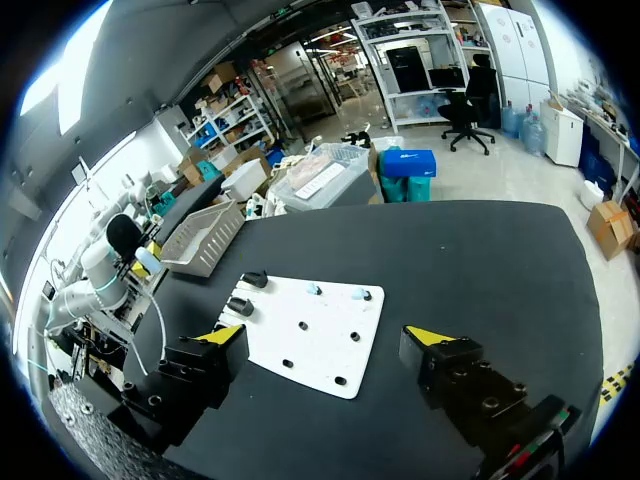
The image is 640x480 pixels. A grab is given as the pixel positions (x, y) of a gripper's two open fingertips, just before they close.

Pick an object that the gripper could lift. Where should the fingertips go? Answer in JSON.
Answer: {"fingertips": [[311, 300], [317, 280]]}

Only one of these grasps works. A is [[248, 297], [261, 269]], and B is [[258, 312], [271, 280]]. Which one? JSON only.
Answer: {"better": "A", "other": "finger_hits_object"}

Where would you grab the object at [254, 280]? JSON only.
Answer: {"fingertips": [[242, 284], [276, 279]]}

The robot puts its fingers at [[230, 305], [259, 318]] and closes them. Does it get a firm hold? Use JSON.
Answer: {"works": true}

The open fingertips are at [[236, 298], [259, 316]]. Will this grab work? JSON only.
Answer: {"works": true}

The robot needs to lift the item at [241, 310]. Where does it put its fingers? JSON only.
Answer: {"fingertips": [[228, 314], [262, 299]]}

